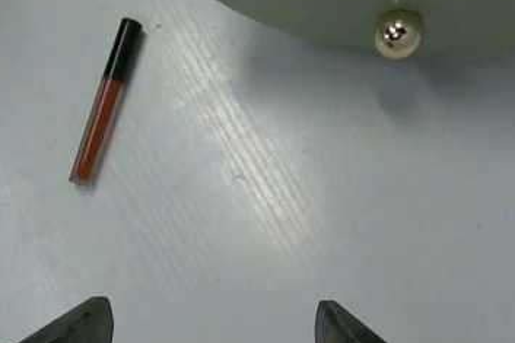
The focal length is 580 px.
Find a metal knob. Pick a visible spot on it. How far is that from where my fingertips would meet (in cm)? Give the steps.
Where the fingertips would meet: at (210, 313), depth: about 14.9 cm
Metal knob: at (400, 28), depth: about 26.1 cm
Forward = object depth - fingertip depth = 26.1 - 14.9 = 11.2 cm
Right of the fingertips: about 8.2 cm
Down from the fingertips: about -11.6 cm
Distance = sqrt(forward^2 + right^2 + down^2) = sqrt(11.2^2 + 8.2^2 + (-11.6)^2) = 18.1 cm
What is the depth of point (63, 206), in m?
0.34
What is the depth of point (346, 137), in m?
0.32
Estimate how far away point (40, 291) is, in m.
0.34
